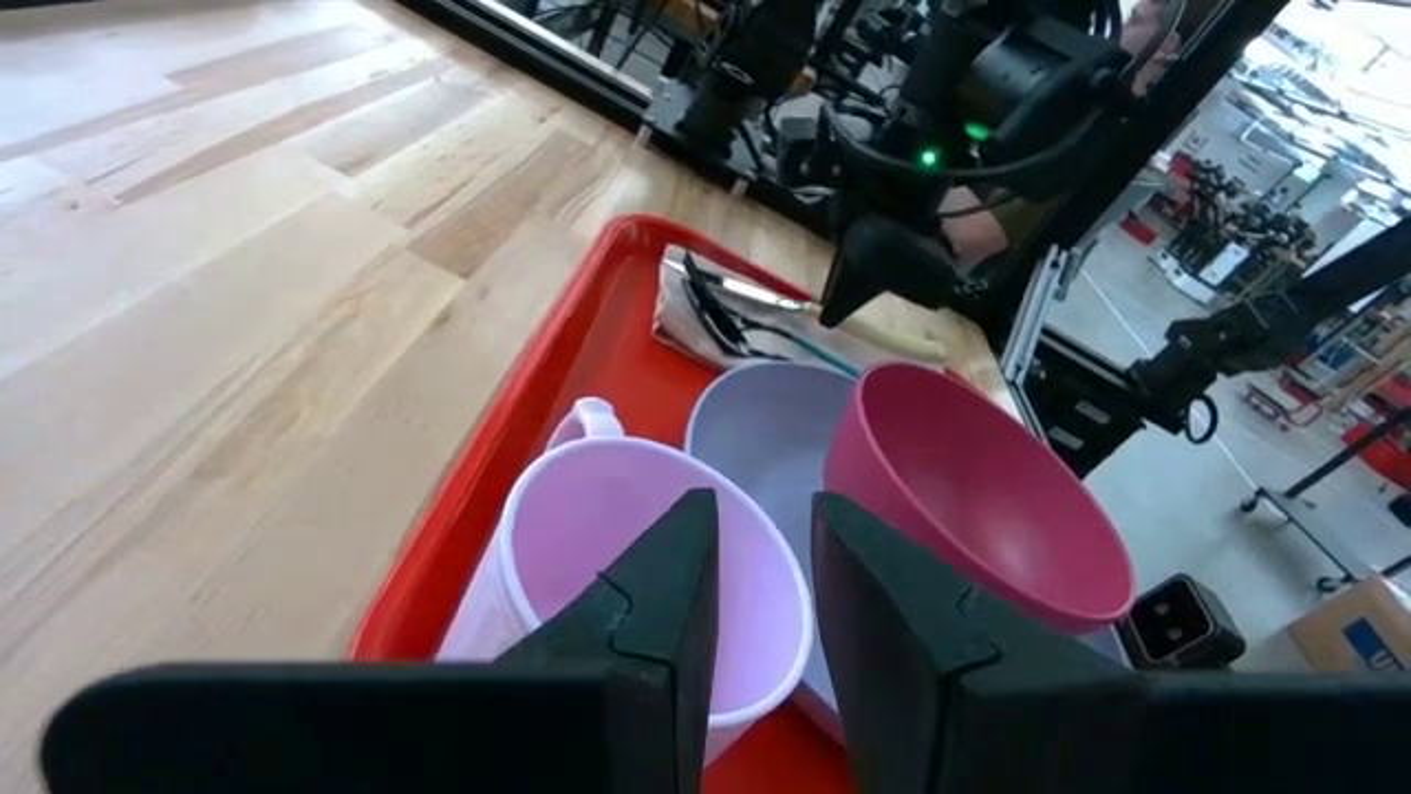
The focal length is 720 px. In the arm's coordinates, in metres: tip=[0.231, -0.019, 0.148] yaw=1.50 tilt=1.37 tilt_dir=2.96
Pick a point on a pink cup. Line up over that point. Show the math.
Pink cup: pixel (605, 481)
Going straight down, the gripper lands: below the picture
Gap right in the picture ≈ -0.010 m
Gap up in the picture ≈ 0.084 m
Picture right, in the arm's axes = (cos(yaw), sin(yaw)) = (cos(1.50), sin(1.50)) = (0.071, 0.997)
Picture up, in the arm's axes = (-sin(yaw), cos(yaw)) = (-0.997, 0.071)
Move = gap right × picture right + gap up × picture up = -0.010 × (0.071, 0.997) + 0.084 × (-0.997, 0.071) = (-0.084, -0.004) m
Goal = tip + move = (0.231, -0.019) + (-0.084, -0.004) = (0.147, -0.023) m
Length of the move = √((-0.084)² + (-0.004)²) = 0.084 m
Already lined up (within 0.02 m)? 0.084 ≥ 0.02, so no
